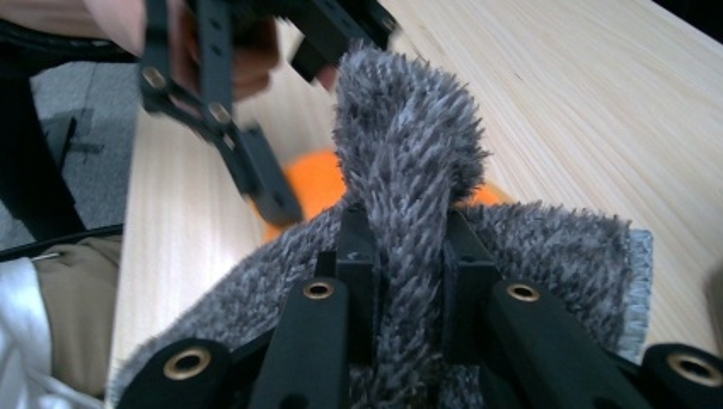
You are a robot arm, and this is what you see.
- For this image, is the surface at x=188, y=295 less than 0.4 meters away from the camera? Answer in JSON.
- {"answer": true}
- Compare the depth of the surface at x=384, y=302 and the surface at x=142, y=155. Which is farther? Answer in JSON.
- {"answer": "surface at x=142, y=155"}
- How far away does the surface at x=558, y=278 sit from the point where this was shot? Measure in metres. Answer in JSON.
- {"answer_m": 0.089}
